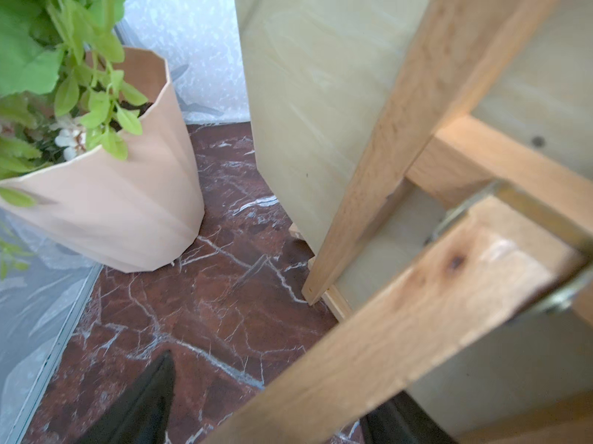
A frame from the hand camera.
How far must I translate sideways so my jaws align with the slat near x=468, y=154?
Right by 5.3 centimetres.

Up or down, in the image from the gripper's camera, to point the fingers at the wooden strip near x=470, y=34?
Up.

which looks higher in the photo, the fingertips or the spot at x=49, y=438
The fingertips.

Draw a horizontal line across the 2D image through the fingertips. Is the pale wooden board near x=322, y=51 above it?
Yes.

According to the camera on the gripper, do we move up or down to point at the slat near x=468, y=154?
Up.

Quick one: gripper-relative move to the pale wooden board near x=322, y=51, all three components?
Right by 2.8 centimetres, up by 10.2 centimetres, forward by 7.9 centimetres.

